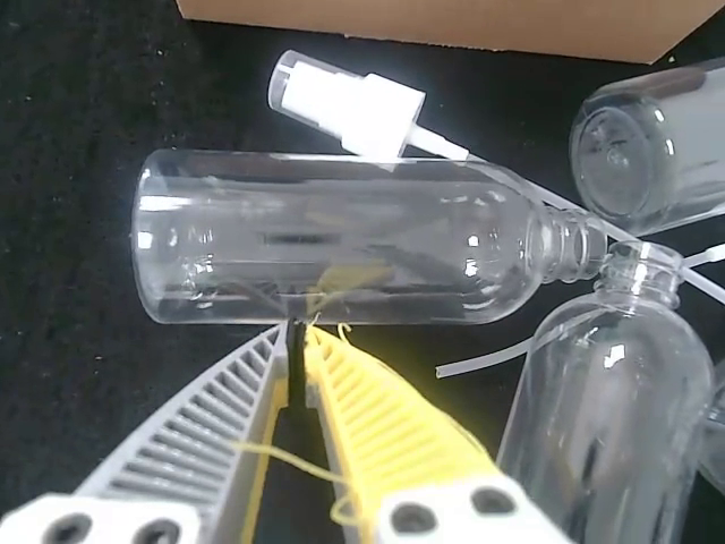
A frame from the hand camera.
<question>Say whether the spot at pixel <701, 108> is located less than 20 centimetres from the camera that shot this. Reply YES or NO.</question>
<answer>YES.</answer>
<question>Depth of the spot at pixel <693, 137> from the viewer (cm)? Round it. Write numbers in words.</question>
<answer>Thirteen centimetres.</answer>
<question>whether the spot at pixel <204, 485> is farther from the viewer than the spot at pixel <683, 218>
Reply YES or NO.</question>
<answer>NO.</answer>
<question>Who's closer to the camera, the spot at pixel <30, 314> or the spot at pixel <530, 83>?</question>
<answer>The spot at pixel <30, 314>.</answer>
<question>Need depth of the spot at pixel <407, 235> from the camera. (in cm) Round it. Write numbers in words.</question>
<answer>Fourteen centimetres.</answer>
